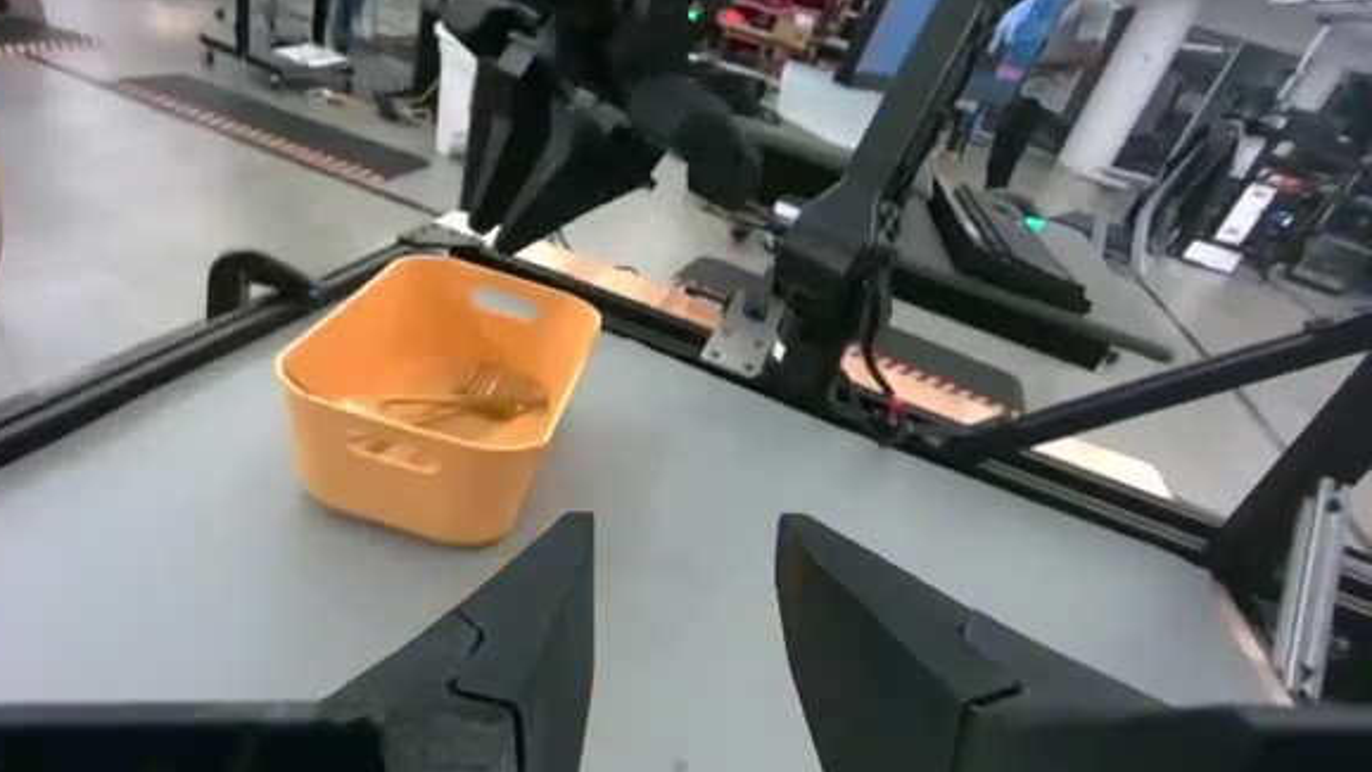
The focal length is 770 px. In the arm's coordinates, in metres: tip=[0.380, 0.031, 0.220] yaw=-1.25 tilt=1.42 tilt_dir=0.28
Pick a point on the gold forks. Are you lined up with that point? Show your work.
Gold forks: pixel (461, 402)
Spot straight below the gripper: below the picture
Offset right in the picture: about -0.066 m
Offset up in the picture: about 0.369 m
Picture right, in the arm's axes = (cos(yaw), sin(yaw)) = (cos(-1.25), sin(-1.25)) = (0.315, -0.949)
Picture up, in the arm's axes = (-sin(yaw), cos(yaw)) = (0.949, 0.315)
Move = offset right * picture right + offset up * picture up = -0.066 * (0.315, -0.949) + 0.369 * (0.949, 0.315) = (0.329, 0.179) m
Target = tip + move = (0.380, 0.031) + (0.329, 0.179) = (0.709, 0.210) m
Distance to move = sqrt(0.329^2 + 0.179^2) = 0.375 m
Lined up (within 0.02 m)? 0.375 >= 0.02, so no
